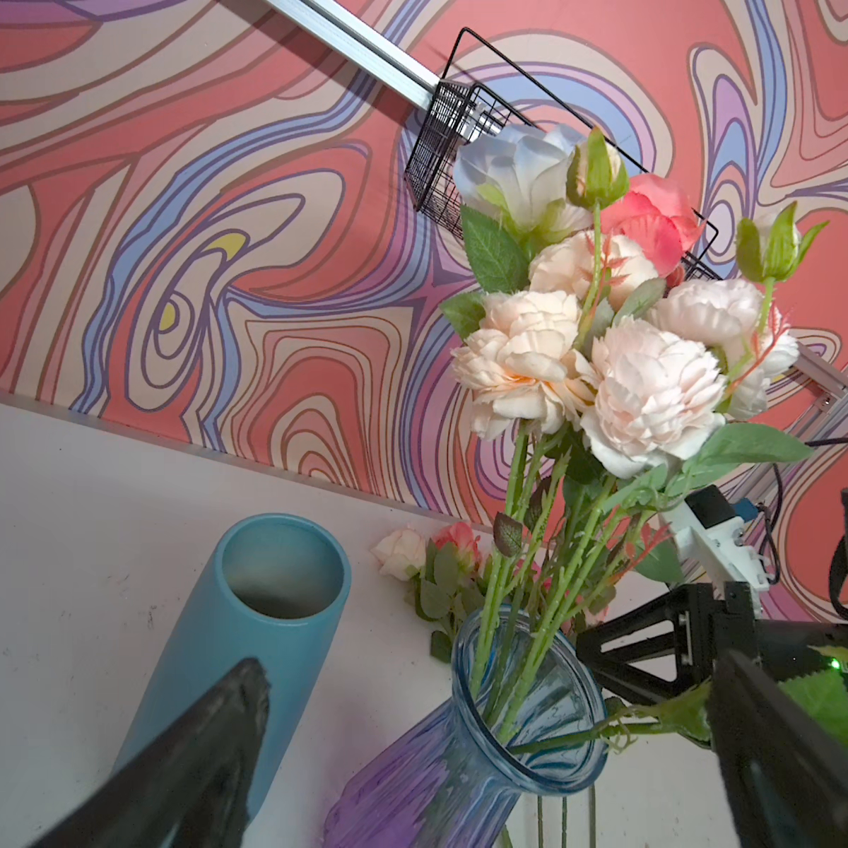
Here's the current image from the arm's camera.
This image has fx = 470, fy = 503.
Ignore everything else; how wide is the white flower @ [652, 419]? Report lengths in cm. Leave out the unit.
4.9

closer one? the white flower @ [652, 419] / the vase @ [440, 787]
white flower

Guess how far the teal ceramic cylinder @ [271, 593] is from the lens. Report lengths in cm. Leave out the unit.
28.9

